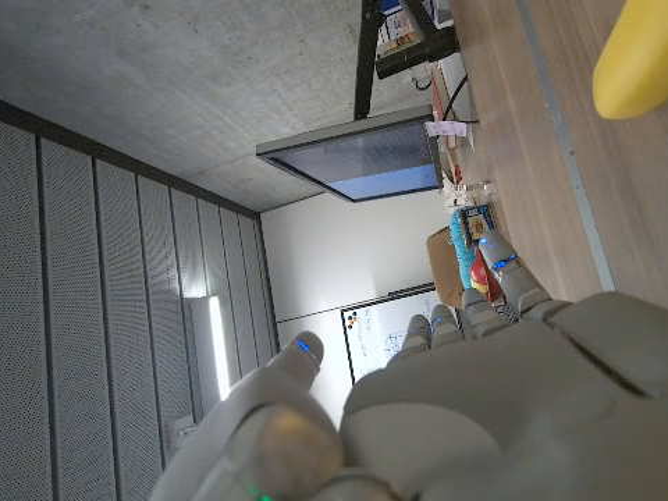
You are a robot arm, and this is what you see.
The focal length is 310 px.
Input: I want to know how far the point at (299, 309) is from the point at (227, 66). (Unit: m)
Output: 1.648 metres
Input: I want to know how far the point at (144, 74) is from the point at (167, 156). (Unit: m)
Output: 0.588 metres
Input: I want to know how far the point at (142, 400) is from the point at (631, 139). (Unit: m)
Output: 1.830 metres
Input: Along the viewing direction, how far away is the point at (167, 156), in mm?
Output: 1844 millimetres
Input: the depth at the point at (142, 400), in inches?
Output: 59.5 inches
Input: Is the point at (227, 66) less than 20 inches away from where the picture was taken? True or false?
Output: False
